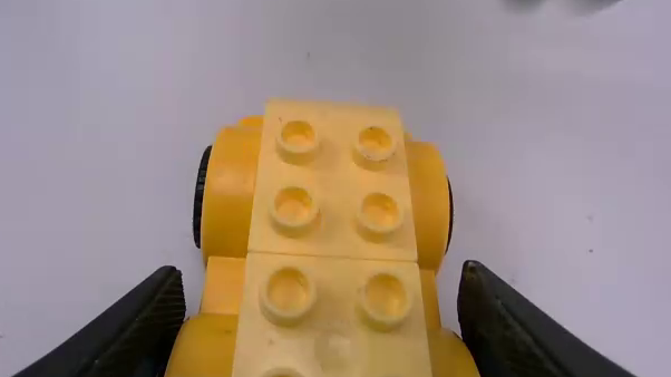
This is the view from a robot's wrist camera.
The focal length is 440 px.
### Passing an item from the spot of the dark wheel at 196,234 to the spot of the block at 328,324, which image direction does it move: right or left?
right

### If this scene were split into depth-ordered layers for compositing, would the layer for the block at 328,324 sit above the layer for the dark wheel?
yes

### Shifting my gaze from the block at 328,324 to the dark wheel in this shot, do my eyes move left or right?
left

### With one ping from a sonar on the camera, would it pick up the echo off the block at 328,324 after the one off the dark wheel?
no

